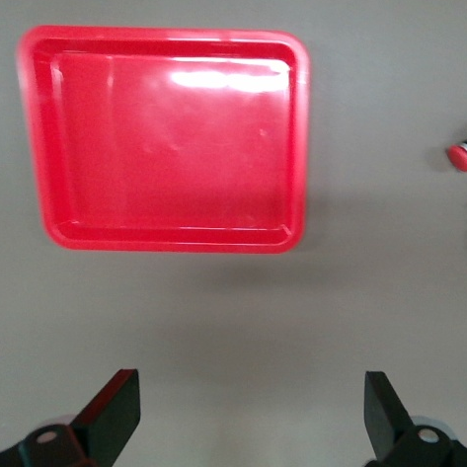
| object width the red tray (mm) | 332 |
